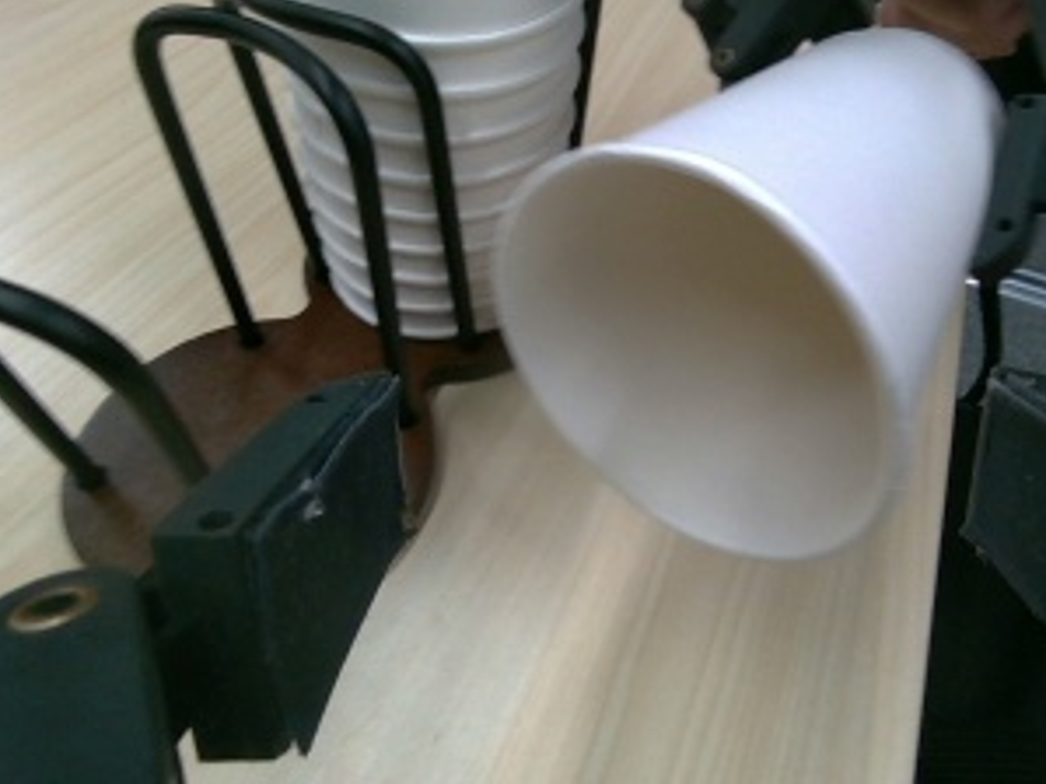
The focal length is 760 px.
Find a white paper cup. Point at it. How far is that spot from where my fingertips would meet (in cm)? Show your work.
Where the fingertips would meet: at (681, 414), depth ≈ 11.4 cm
White paper cup: at (732, 407), depth ≈ 17.7 cm
Ahead = object depth − fingertip depth = 17.7 − 11.4 = 6.3 cm
Right of the fingertips ≈ 1.8 cm
Down from the fingertips ≈ 0.3 cm
Total distance = √(ahead² + right² + down²) = √(6.3² + 1.8² + 0.3²) = 6.6 cm
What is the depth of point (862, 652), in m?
0.230
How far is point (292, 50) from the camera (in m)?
0.167
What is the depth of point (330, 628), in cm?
7.8
